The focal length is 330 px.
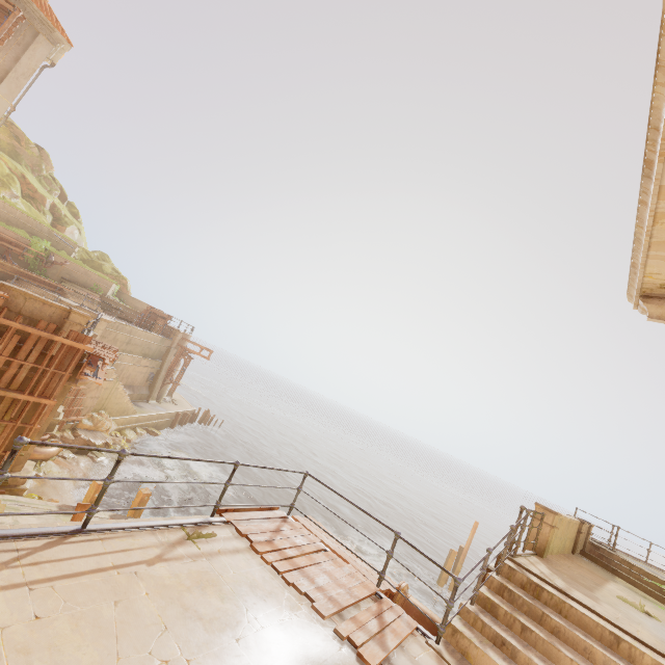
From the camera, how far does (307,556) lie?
5688 millimetres

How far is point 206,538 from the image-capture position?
4957 millimetres

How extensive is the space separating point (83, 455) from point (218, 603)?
19910 millimetres

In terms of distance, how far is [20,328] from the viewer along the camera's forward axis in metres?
9.22

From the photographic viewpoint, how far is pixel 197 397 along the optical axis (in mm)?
58688

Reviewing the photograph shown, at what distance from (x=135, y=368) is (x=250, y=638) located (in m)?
28.4

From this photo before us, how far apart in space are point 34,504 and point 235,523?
865cm

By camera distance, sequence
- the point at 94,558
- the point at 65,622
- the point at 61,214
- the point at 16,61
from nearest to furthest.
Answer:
the point at 65,622, the point at 94,558, the point at 16,61, the point at 61,214

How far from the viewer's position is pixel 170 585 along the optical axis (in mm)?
3770

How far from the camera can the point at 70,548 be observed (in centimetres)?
364

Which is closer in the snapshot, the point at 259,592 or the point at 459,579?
the point at 259,592

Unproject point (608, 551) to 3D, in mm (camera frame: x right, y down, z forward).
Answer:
(10559, 8372, 12727)

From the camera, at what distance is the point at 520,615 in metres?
5.59

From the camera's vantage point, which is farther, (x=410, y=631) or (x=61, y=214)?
(x=61, y=214)

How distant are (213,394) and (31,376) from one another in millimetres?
63750

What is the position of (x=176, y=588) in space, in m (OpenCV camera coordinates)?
(-1.77, 2.90, 3.76)

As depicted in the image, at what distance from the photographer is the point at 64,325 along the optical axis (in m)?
10.3

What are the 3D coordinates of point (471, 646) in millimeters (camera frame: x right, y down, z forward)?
(2053, 4653, 4922)

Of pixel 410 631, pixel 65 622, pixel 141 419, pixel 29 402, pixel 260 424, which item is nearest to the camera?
pixel 65 622

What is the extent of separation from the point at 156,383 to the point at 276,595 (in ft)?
100

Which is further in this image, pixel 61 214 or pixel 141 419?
pixel 61 214

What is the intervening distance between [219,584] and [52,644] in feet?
6.04

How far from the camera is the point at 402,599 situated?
603 centimetres
